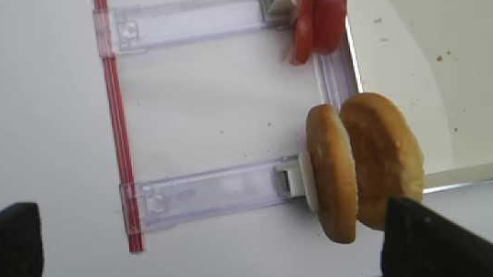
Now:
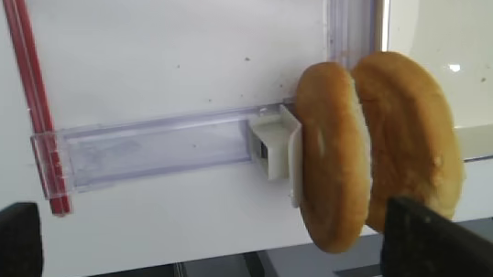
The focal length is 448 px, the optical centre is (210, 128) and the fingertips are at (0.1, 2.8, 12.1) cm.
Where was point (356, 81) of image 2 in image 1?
[342, 119]
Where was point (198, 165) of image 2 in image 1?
[241, 207]
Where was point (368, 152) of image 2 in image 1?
[348, 142]
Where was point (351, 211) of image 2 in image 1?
[343, 183]
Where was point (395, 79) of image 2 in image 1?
[362, 103]
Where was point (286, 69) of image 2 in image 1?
[298, 129]
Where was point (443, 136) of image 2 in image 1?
[398, 127]
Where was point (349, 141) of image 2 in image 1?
[332, 134]
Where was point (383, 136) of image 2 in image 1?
[365, 146]
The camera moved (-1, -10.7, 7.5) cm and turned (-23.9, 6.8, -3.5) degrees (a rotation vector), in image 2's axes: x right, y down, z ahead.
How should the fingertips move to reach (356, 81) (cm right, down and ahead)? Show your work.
In image 1: (342, 119)
Lens distortion: small
With the camera's turn undone = (342, 119) rotated by (23.9, -6.8, 3.5) degrees = (301, -71)
Shift in y = -71 − 81 = -152 px
Pixels from centre = -71 − 128 = -199 px
Depth = (focal length × move down − pixels from centre × move ahead) / shift = (448 × (-10.7) − (-199) × 7.5) / (-152) = (-4793.6 − (-1492.5)) / (-152) = -3301.1 / (-152) = 21.7 cm
Right of the camera = (x − centre x) × depth / focal length = (356 − 210) × 21.7 / 448 = 7.1 cm
Down from the camera = (y − centre y) × depth / focal length = (81 − 128) × 21.7 / 448 = -2.3 cm
From the fingertips = (right, down, depth) − fingertips = (7.1, -2.3, 21.7) − (0.1, 2.8, 12.1) = (7.0, -5.1, 9.6) cm
Between the fingers? no
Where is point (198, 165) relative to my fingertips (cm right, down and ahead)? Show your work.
In image 1: (241, 207)
Lens distortion: small
With the camera's turn undone = (241, 207) rotated by (23.9, -6.8, 3.5) degrees = (188, 17)
Shift in y = 17 − 165 = -148 px
Pixels from centre = 17 − 128 = -111 px
Depth = (focal length × move down − pixels from centre × move ahead) / shift = (448 × (-10.7) − (-111) × 7.5) / (-148) = (-4793.6 − (-832.5)) / (-148) = -3961.1 / (-148) = 26.8 cm
Right of the camera = (x − centre x) × depth / focal length = (198 − 210) × 26.8 / 448 = -0.7 cm
Down from the camera = (y − centre y) × depth / focal length = (165 − 128) × 26.8 / 448 = 2.2 cm
From the fingertips = (right, down, depth) − fingertips = (-0.7, 2.2, 26.8) − (0.1, 2.8, 12.1) = (-0.8, -0.6, 14.7) cm
Between the fingers? no
